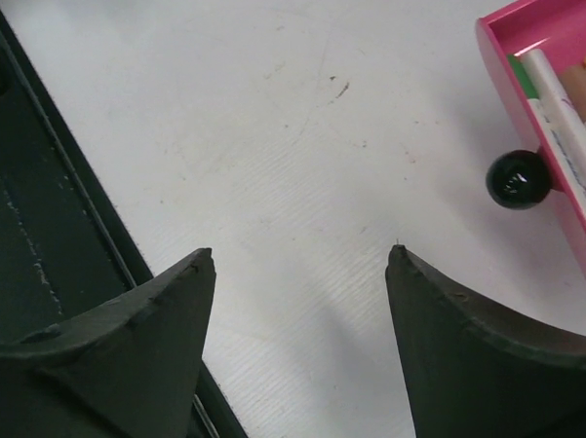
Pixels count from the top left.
To put the black knob dead centre, is aiming the camera a bit more to the right the correct fix?
Answer: yes
Suppose the photo fades out column by column, beginning on the left. Is the black knob gone before the middle of the picture?
Answer: no
